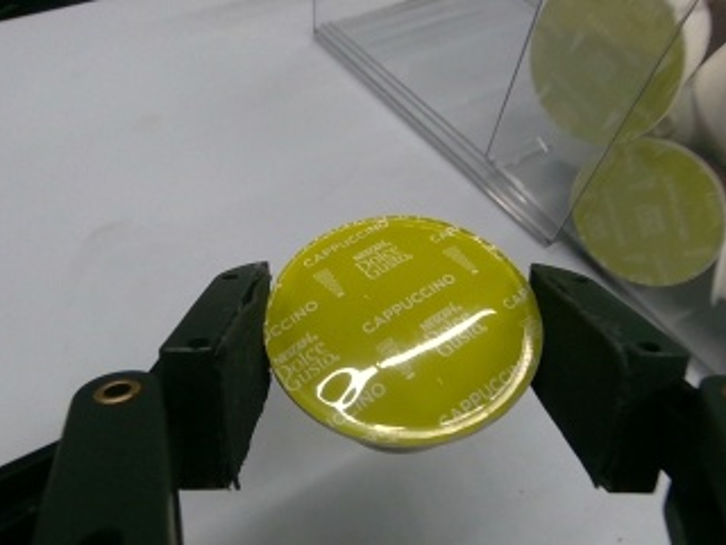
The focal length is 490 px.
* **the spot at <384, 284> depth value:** 9.3 cm
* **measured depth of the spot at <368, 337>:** 8.8 cm
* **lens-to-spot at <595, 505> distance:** 19.7 cm
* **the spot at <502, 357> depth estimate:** 8.6 cm
